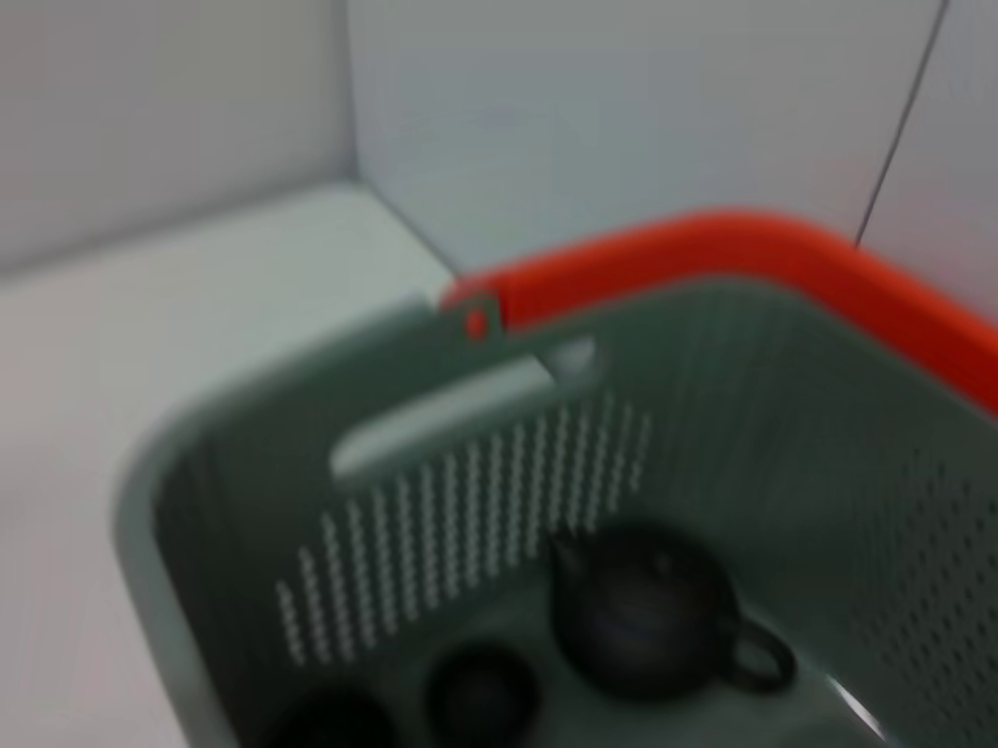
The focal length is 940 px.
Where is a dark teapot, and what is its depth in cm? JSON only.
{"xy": [646, 622], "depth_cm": 37.3}
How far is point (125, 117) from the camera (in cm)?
56.6
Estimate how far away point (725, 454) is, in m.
0.405
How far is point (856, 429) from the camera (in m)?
0.346
